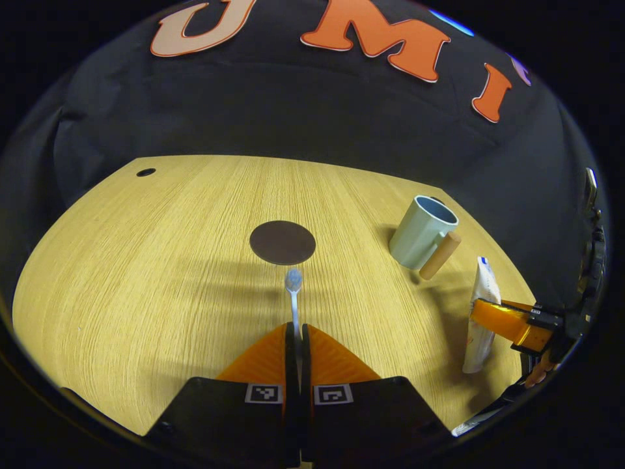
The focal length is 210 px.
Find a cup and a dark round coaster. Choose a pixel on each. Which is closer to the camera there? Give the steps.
Cup: at (431, 220), depth ≈ 21.9 cm
Dark round coaster: at (284, 245), depth ≈ 27.8 cm
Comparison: 21.9 < 27.8
Closer: cup
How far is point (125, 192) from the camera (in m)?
0.326
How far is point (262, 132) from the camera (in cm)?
46.6
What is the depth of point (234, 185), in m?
0.397
